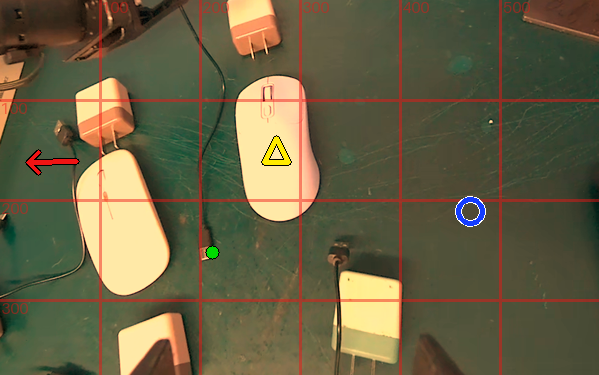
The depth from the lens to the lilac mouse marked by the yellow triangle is 12.1in.
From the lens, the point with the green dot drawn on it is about 12.8in away.
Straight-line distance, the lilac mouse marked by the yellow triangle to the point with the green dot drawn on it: 3.6in.
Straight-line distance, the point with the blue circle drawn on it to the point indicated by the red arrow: 15.4in.
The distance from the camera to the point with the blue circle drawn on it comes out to 12.0in.
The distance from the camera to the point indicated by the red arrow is 14.7in.
